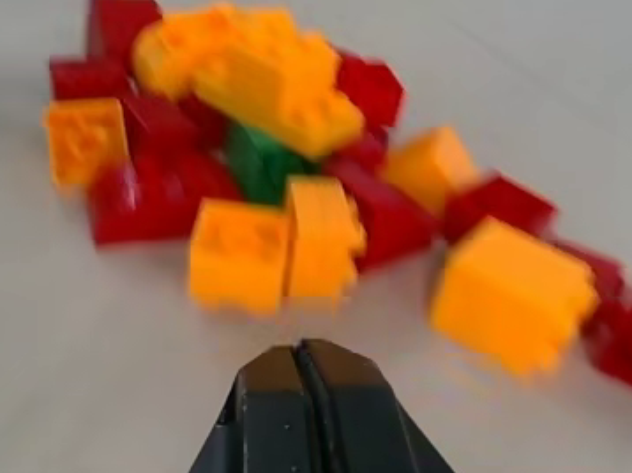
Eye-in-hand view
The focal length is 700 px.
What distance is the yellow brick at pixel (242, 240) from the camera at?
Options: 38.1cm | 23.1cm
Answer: 23.1cm
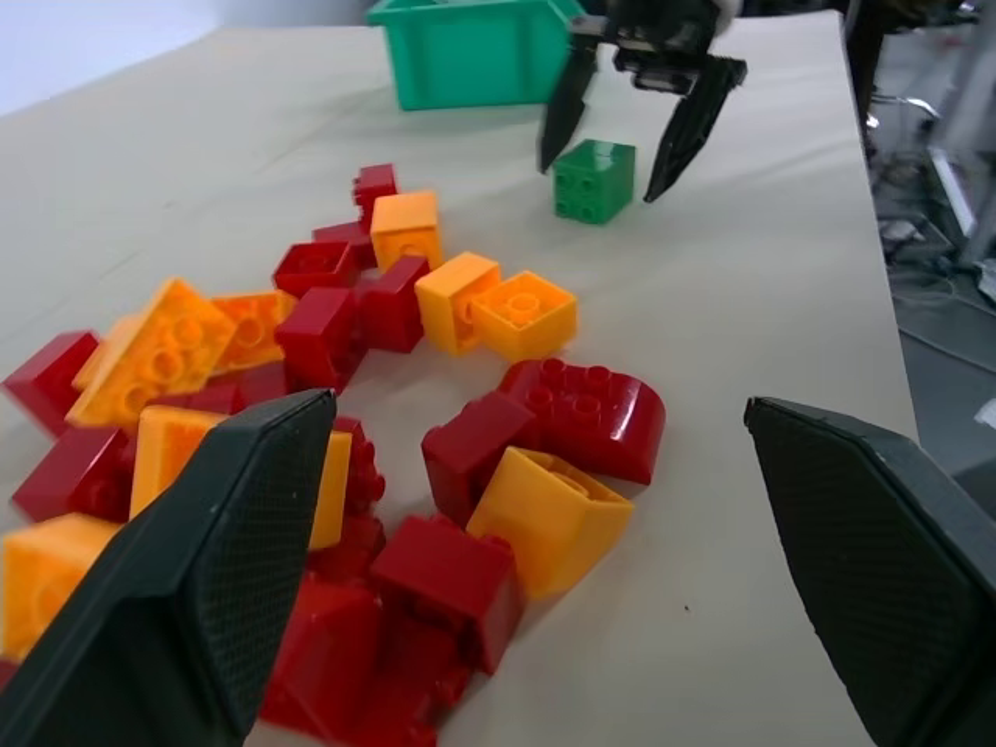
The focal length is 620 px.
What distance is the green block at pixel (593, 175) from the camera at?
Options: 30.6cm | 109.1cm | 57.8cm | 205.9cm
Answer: 30.6cm
